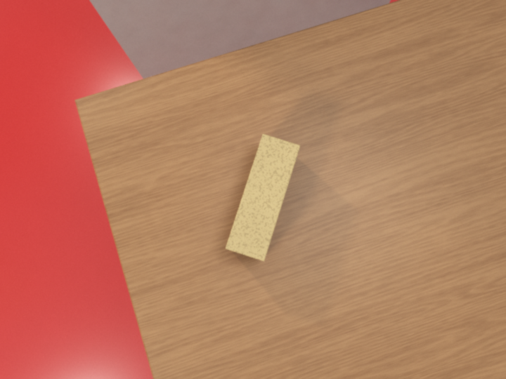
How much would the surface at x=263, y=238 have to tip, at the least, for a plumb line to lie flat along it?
90°.
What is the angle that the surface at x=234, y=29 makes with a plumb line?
0°.
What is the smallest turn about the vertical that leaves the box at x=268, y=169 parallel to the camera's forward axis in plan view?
17°.
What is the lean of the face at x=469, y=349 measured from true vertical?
90°.
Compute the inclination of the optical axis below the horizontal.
83°.
